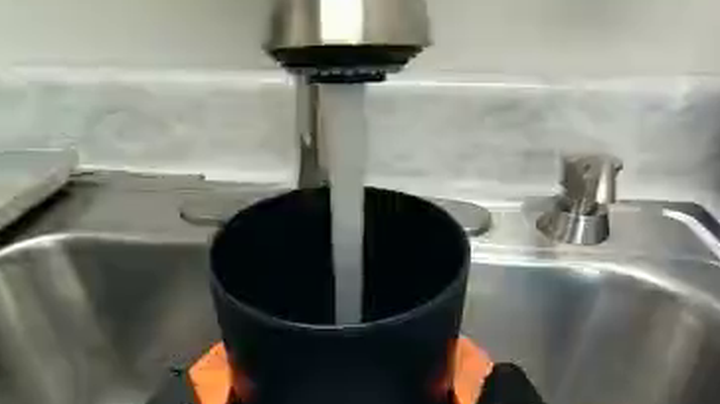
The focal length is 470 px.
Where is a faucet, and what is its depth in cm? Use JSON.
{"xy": [578, 218], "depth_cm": 35.4}
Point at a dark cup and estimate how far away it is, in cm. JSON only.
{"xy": [345, 403], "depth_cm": 11.1}
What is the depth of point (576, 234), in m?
0.35
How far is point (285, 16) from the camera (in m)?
0.13
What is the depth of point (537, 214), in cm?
38.9
